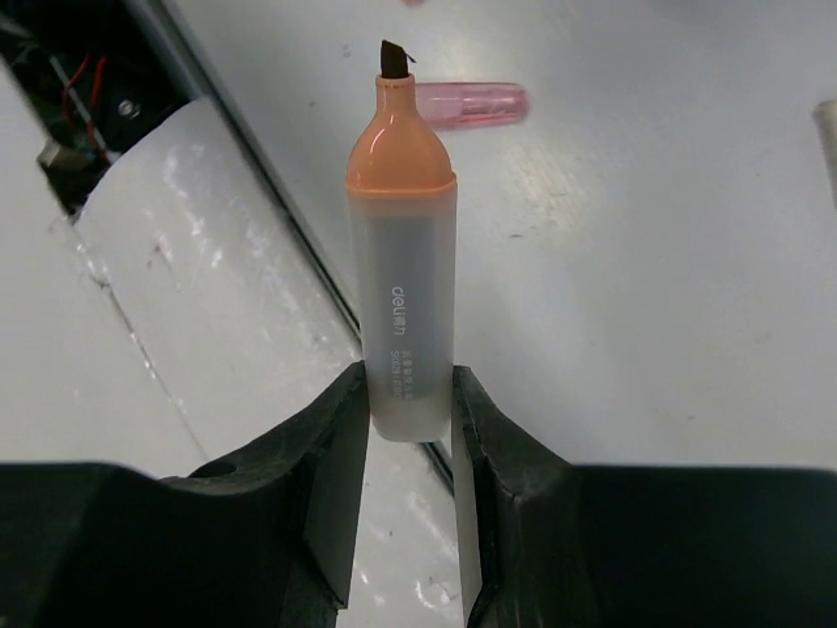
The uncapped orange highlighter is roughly 0.9 inches across.
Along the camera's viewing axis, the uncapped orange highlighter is 4.3 inches out.
